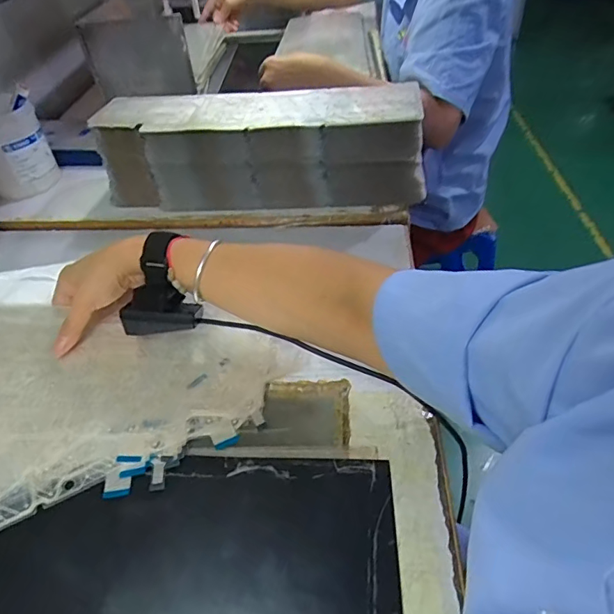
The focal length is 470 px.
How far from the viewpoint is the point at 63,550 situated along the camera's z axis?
346 millimetres

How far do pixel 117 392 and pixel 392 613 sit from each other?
29.1 cm

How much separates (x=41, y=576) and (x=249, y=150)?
48.1 centimetres

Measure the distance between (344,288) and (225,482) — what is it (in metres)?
0.180

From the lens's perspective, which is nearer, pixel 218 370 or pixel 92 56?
pixel 218 370

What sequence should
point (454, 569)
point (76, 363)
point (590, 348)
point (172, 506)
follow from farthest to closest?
point (76, 363) → point (172, 506) → point (454, 569) → point (590, 348)

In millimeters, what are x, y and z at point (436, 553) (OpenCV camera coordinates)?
(90, 172, 330)

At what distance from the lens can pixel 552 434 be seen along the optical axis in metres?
0.217

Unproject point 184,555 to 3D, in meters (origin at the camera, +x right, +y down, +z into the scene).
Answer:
(-0.087, 0.176, 0.336)

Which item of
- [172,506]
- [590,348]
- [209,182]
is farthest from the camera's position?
[209,182]

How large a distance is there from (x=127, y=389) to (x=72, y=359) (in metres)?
0.068

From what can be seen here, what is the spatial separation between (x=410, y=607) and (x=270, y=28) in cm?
135.2

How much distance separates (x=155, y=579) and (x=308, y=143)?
1.557 feet

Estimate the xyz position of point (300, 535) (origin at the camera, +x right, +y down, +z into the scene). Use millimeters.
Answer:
(-5, 165, 342)

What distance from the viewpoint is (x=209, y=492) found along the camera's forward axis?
14.52 inches

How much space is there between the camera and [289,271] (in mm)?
380

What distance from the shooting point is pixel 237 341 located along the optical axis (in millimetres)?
469

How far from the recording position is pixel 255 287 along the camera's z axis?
0.395 meters

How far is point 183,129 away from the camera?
1.932 ft

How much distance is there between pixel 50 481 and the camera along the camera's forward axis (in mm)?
385

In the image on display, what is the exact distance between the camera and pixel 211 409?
421 mm

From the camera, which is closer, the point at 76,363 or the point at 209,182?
the point at 76,363

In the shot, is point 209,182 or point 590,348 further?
point 209,182
